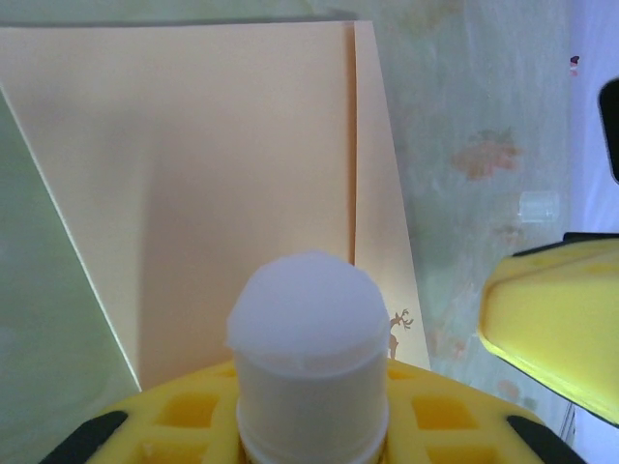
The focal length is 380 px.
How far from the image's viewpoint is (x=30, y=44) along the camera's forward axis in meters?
0.062

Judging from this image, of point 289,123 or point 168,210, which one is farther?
point 289,123

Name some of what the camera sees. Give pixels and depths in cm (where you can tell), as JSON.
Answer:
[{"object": "small clear cap", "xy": [538, 204]}, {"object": "envelope", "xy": [203, 174], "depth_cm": 8.7}, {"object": "small white cylinder stick", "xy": [308, 330], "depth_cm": 5.1}]

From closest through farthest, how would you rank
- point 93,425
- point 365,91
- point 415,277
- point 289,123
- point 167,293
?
1. point 93,425
2. point 167,293
3. point 289,123
4. point 365,91
5. point 415,277

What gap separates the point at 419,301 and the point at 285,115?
10.7 cm

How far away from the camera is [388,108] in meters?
0.148

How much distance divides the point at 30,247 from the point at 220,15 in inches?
2.58

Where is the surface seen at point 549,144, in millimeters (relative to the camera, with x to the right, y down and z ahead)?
(259, -94, 405)

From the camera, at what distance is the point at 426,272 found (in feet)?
0.582

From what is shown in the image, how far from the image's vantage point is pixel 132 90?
75mm

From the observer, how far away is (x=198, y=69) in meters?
0.086

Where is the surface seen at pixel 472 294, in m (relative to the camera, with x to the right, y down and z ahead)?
(0.098, 0.038, 0.227)

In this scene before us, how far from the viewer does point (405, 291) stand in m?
0.159

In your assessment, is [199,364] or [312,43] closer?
[199,364]

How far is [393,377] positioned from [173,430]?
4.4 cm

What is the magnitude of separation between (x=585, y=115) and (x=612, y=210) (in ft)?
0.460

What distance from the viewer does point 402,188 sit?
15.8 cm

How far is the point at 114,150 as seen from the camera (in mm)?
73
